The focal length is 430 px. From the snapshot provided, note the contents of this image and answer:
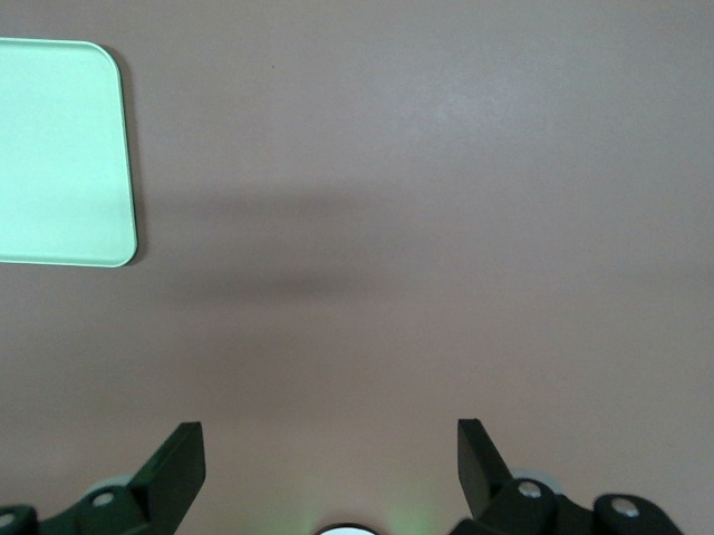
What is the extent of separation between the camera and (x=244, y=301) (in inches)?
22.73

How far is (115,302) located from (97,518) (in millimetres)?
563

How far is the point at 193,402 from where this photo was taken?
628mm

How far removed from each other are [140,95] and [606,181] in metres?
0.56

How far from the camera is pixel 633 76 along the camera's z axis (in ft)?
1.56

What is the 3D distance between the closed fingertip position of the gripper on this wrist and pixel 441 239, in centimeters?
40.5

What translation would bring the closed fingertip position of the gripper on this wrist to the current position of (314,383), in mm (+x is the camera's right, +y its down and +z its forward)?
(-54, 102, 445)

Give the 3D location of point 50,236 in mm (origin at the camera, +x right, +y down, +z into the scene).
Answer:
(-407, -43, 563)

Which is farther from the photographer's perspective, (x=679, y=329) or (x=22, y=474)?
(x=22, y=474)

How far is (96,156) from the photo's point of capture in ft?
1.74

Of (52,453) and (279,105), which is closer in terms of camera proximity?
(279,105)

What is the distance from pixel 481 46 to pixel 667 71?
0.684 feet

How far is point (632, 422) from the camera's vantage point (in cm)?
60.3

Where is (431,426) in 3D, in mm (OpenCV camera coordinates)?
(103, 226, 620)

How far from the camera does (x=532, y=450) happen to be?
624 mm

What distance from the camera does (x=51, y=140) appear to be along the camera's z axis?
527 mm

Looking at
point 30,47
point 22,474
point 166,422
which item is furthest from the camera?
point 22,474

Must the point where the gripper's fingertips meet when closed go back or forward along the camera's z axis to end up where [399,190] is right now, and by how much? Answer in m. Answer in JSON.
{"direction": "forward", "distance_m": 0.362}

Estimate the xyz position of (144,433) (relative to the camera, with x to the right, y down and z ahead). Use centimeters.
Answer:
(-32.6, 24.8, 64.8)

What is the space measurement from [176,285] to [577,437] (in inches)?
23.61

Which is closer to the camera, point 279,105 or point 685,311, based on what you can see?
point 279,105

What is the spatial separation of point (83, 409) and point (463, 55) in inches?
28.13

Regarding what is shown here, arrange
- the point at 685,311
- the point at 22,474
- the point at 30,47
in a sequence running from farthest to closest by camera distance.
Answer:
1. the point at 22,474
2. the point at 685,311
3. the point at 30,47

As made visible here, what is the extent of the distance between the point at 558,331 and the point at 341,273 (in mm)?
296

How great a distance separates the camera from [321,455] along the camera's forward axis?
2.112 ft

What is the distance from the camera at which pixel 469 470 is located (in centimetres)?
13.4

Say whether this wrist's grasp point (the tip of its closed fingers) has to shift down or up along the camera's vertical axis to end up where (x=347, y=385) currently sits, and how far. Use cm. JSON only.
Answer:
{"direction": "down", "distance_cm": 10.3}
